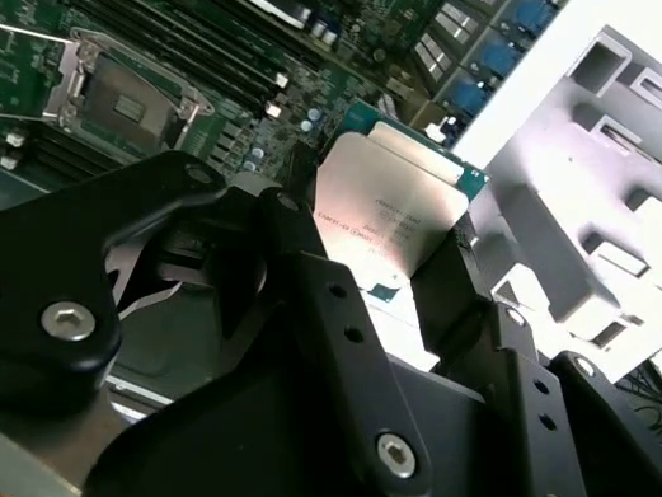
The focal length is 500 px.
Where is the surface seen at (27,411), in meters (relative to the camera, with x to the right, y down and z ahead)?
(-0.038, 0.020, 0.062)

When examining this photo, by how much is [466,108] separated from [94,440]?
205 millimetres

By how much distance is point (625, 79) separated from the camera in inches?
13.15

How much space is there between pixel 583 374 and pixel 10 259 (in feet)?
0.365

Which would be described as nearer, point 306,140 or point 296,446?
point 296,446

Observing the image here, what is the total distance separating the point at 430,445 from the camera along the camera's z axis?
77 millimetres

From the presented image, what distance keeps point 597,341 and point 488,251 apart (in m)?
0.125

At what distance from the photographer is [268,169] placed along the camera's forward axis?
37.5 centimetres

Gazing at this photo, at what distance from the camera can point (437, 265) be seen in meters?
0.149

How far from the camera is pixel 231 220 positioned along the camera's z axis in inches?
4.28

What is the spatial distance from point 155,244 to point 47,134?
1.042 ft

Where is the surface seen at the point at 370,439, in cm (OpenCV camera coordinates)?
(0.5, 2.4, 6.4)

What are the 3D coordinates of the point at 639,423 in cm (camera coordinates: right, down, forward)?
(6.2, 3.5, 10.1)

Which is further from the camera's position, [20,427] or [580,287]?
[580,287]

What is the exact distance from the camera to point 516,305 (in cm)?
46.3

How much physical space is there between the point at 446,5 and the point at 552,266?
17.3 cm

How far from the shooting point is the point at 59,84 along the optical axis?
0.332 metres

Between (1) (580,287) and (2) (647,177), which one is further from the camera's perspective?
(2) (647,177)

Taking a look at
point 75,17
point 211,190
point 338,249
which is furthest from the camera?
point 75,17

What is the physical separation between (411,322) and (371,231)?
0.337m

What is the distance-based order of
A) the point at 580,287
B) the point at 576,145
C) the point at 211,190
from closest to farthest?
the point at 211,190 < the point at 580,287 < the point at 576,145

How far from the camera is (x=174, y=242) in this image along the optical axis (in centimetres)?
10.4

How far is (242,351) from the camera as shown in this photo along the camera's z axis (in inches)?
3.98
